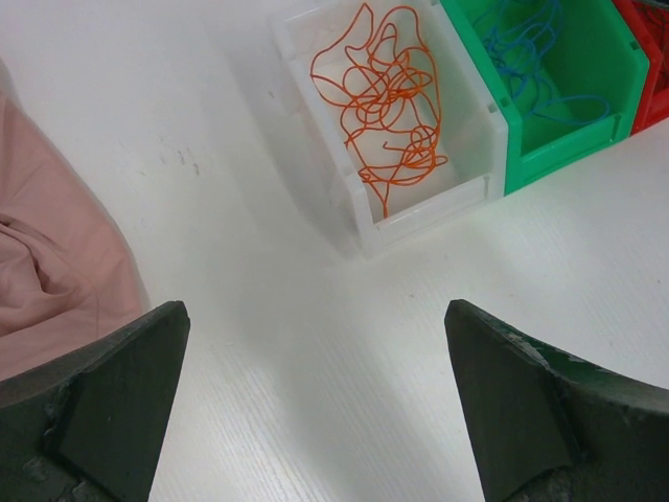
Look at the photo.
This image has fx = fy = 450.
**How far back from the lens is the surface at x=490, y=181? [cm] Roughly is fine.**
34 cm or so.

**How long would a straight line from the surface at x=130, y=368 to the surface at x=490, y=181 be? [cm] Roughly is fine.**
I get 30 cm.

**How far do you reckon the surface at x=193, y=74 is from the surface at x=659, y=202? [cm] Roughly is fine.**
The distance is about 42 cm.

